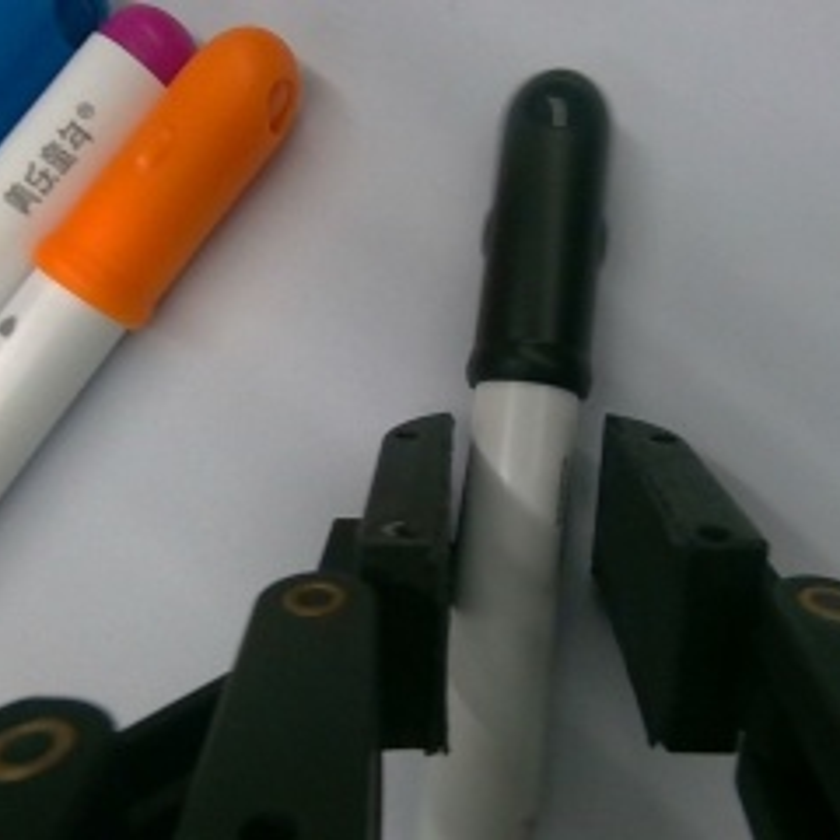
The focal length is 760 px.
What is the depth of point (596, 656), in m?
0.111
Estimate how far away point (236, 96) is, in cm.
10.8
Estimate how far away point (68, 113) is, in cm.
10.7
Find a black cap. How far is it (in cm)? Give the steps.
Pixel: (544, 225)
Opposite edges: (489, 223), (604, 236)
Size in pixels = sqrt((604 - 489)^2 + (236 - 223)^2) = 116 px
Physical size: about 1.7 cm
Depth = focal length * physical size / size in pixels = 760 * 1.7 / 116 = 11.1 cm
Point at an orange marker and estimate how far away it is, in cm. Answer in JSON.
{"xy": [155, 173], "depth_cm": 10.6}
